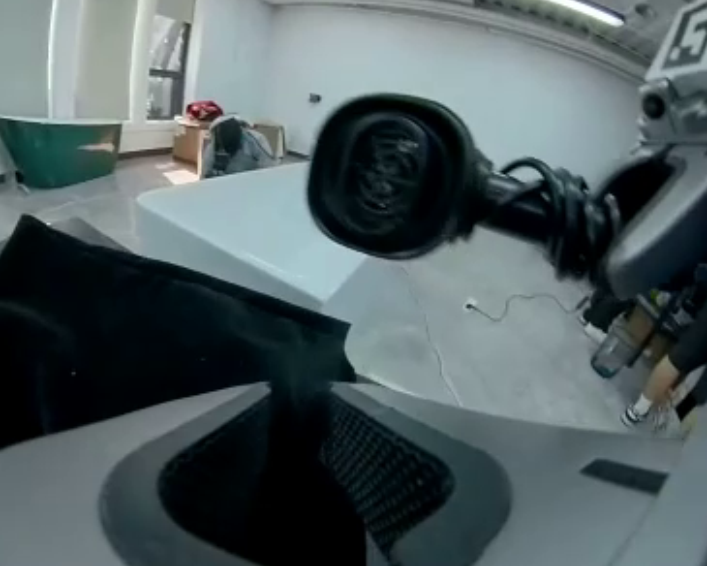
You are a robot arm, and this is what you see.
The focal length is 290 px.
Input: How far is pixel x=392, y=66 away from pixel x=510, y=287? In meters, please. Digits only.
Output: 3.410
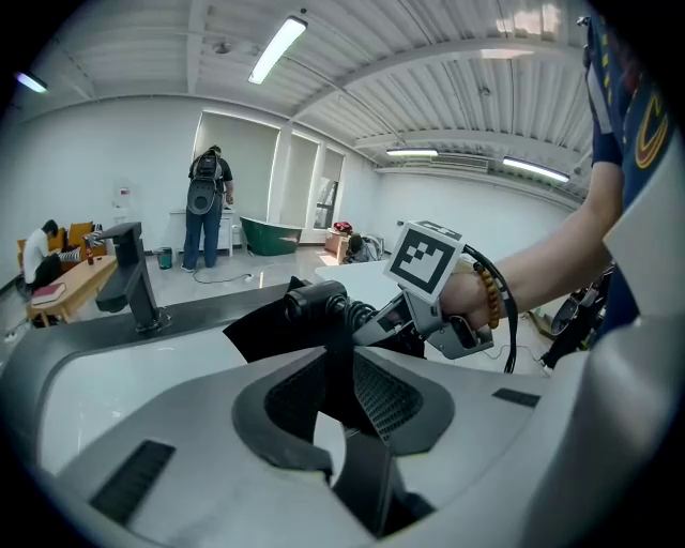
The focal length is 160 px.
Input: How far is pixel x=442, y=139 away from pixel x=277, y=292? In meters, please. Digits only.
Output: 3.605
